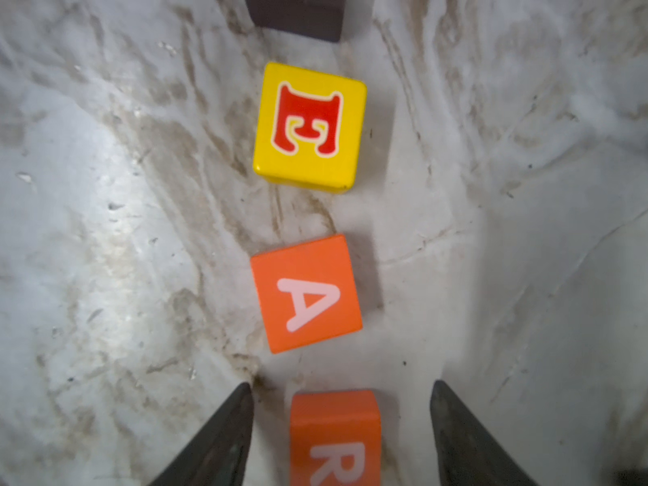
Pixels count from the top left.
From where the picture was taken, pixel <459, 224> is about 3.9 in away.
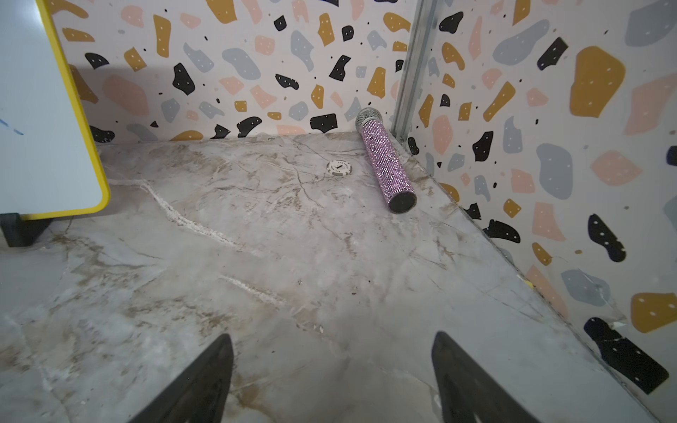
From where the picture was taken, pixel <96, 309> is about 7.7 in away.
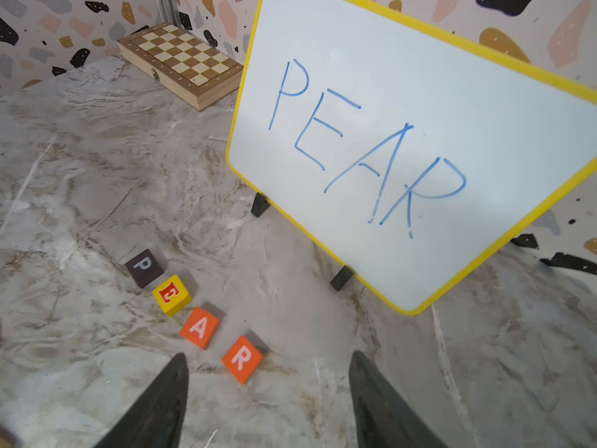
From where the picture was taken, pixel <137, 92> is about 17.0 in away.
